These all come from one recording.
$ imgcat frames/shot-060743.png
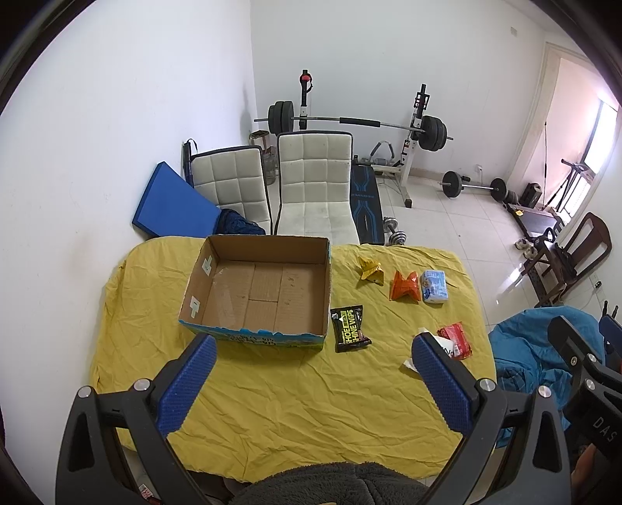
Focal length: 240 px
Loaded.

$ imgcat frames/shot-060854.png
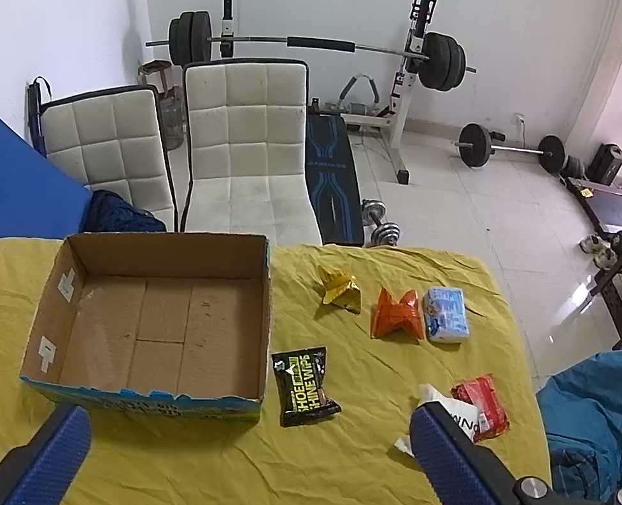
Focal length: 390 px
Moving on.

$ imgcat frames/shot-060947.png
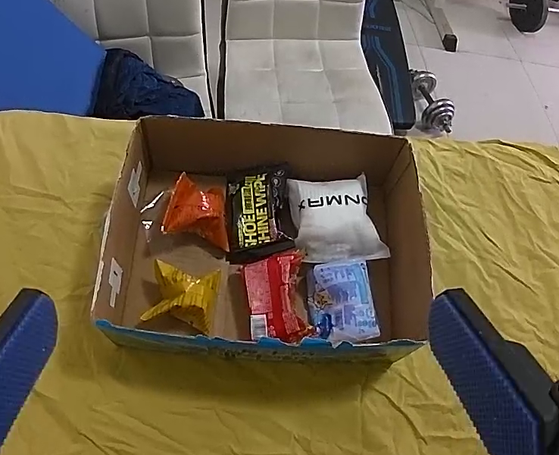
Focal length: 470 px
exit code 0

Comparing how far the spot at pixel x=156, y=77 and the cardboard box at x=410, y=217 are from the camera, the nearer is the cardboard box at x=410, y=217.
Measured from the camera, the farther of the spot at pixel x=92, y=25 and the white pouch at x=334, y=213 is the spot at pixel x=92, y=25.
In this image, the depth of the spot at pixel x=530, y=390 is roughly 78 mm.
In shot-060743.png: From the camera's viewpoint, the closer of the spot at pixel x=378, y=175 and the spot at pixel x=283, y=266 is the spot at pixel x=283, y=266.
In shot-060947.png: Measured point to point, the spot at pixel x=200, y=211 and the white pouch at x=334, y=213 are 159 mm apart.
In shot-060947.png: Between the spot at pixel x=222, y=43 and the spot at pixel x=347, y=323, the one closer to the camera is the spot at pixel x=347, y=323.
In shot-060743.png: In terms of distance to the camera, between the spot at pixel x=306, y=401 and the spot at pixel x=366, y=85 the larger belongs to the spot at pixel x=366, y=85.
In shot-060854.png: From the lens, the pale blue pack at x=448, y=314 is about 637 mm away.
